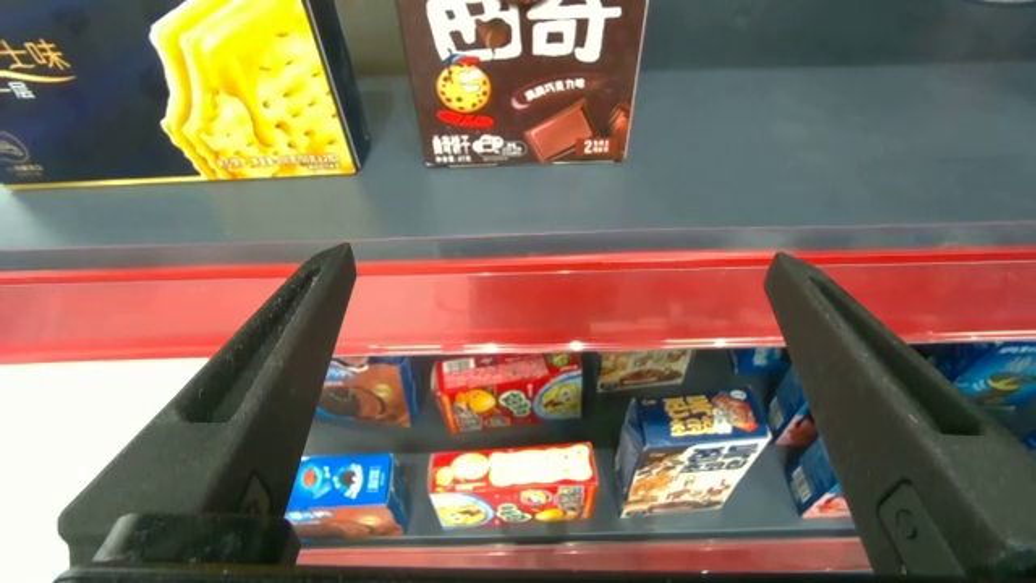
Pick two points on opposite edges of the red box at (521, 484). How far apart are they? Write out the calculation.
Actual size ≈ 15.4 cm
Endpoints: (429, 491), (596, 480)
Apparent size = √((596 − 429)² + (491 − 480)²) = 167 px
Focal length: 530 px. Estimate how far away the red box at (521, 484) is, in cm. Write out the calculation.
Depth = focal length × actual size ÷ apparent size = 530 × 15.4 ÷ 167 = 48.9 cm
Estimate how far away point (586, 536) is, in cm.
53.5
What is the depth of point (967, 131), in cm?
25.1
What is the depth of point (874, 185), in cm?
22.6
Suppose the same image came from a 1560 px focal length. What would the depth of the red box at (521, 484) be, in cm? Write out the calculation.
Depth = focal length × actual size ÷ apparent size = 1560 × 15.4 ÷ 167 = 143.9 cm
